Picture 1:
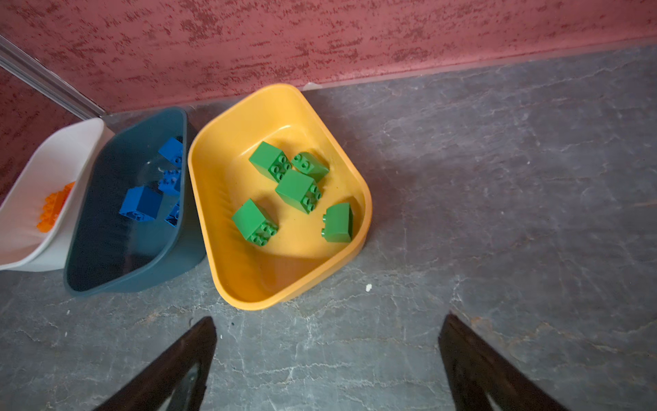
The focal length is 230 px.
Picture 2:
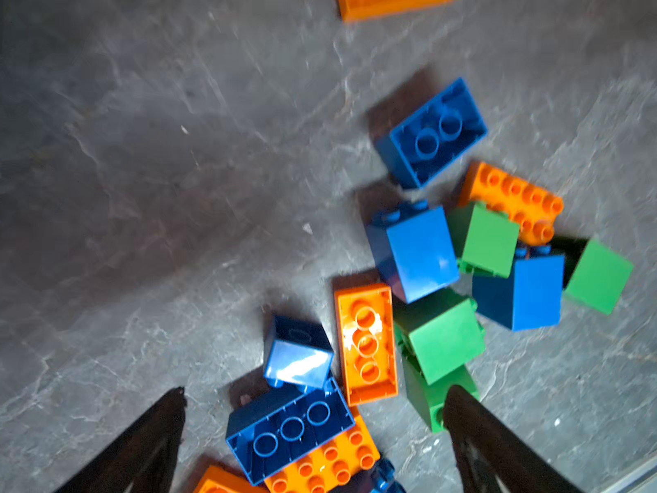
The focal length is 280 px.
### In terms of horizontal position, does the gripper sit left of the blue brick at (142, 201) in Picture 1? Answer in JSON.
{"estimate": false}

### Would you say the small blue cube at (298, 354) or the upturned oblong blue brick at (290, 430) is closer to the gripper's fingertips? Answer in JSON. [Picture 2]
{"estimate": "small blue cube"}

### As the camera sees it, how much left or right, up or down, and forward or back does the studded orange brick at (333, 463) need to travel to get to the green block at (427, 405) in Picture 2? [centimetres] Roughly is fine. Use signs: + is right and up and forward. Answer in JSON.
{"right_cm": 5, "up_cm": 3, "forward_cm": 0}

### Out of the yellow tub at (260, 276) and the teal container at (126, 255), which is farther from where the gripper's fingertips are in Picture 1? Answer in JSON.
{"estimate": "teal container"}

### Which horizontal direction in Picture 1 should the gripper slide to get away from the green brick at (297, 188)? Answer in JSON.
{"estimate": "right"}

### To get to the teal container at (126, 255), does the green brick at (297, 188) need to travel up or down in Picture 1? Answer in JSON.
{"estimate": "down"}

